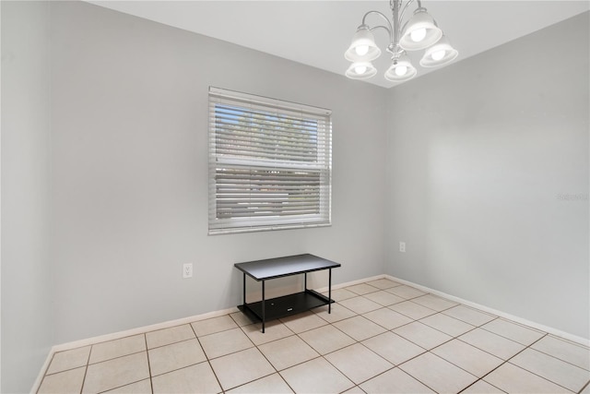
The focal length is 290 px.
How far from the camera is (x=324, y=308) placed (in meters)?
2.78

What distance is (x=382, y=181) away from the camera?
367 centimetres

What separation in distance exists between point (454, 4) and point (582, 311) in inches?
97.1

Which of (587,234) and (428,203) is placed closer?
(587,234)

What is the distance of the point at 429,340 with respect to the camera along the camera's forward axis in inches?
86.2

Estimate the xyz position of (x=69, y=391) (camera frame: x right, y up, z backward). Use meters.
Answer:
(-1.26, -1.08, -1.59)

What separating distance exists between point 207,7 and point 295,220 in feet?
6.53

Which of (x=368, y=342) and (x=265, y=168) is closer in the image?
(x=368, y=342)

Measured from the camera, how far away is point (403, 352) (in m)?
2.02

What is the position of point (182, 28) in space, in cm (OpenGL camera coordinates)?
(-93, 139, -234)

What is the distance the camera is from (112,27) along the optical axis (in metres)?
2.11

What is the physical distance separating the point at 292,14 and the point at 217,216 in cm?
175

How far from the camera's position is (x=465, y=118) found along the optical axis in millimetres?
2873

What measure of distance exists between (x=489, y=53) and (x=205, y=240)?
3126 mm

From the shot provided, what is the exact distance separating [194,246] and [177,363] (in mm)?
876

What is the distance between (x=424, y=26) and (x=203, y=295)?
2.49 meters

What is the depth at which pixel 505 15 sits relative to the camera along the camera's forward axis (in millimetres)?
2182

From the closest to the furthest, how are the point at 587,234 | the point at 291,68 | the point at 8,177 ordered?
the point at 8,177, the point at 587,234, the point at 291,68

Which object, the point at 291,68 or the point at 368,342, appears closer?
the point at 368,342

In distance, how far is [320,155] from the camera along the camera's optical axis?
3156mm

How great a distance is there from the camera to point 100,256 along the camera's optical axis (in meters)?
2.09

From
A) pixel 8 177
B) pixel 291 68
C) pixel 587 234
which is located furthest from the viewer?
pixel 291 68

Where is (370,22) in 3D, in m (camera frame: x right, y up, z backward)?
(0.60, 1.40, -2.29)
